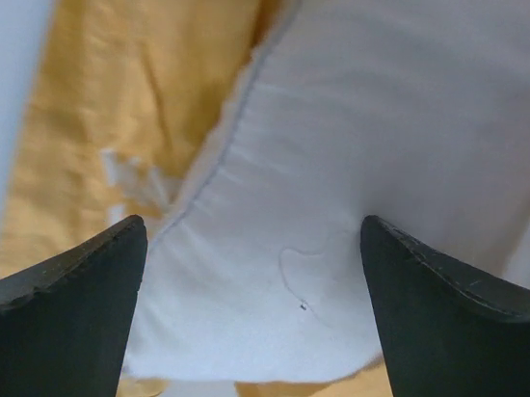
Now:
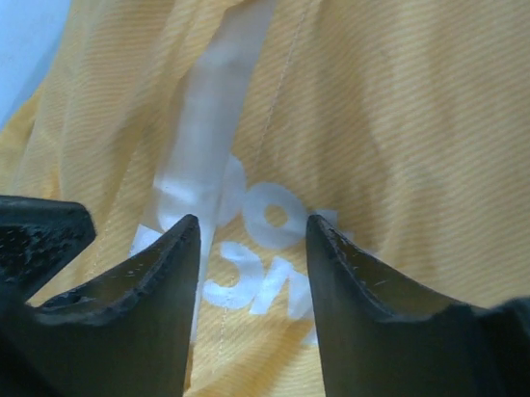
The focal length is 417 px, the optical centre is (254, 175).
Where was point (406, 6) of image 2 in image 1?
out of view
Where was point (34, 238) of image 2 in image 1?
moved
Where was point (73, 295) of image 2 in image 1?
on the gripper
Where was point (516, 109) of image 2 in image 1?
out of view
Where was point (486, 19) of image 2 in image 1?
out of view
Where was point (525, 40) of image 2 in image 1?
out of view
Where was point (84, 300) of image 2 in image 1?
on the gripper
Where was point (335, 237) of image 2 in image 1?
on the gripper
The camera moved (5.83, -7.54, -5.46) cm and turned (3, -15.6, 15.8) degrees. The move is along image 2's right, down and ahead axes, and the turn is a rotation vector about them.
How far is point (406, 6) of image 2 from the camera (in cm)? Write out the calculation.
Same point in image 1: out of view, so can't triangulate
Depth ≈ 12.7 cm
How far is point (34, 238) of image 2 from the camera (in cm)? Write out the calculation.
Same point in image 1: it moved, so can't triangulate
Depth ≈ 9.9 cm
